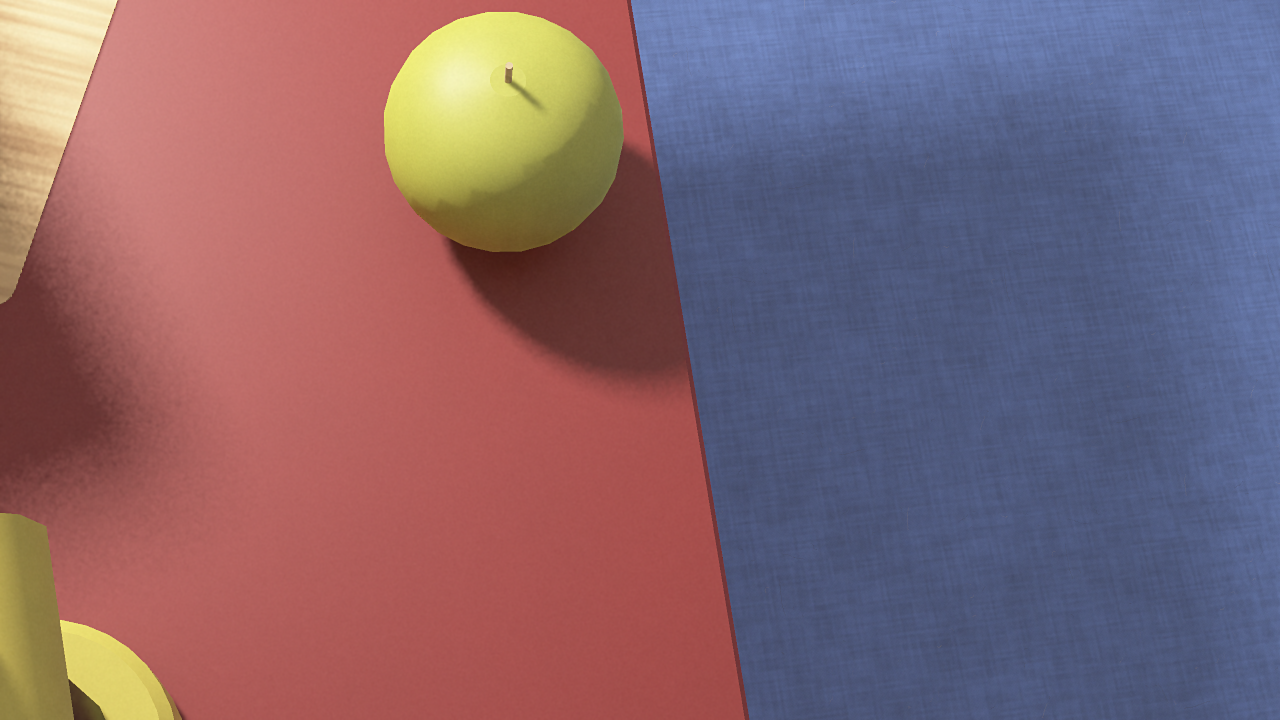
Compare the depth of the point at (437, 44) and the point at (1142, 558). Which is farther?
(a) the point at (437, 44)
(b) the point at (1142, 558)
b
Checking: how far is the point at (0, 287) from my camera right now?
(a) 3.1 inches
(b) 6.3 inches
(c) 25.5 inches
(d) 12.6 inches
c
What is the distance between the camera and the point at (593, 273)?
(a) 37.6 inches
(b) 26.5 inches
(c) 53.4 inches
b
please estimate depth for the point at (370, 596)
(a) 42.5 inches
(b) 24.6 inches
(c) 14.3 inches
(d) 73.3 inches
b
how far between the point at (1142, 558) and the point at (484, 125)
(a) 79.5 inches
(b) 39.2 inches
b
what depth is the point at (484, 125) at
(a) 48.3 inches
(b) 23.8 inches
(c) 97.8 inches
b
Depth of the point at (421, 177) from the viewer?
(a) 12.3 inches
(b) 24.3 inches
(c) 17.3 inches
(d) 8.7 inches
b
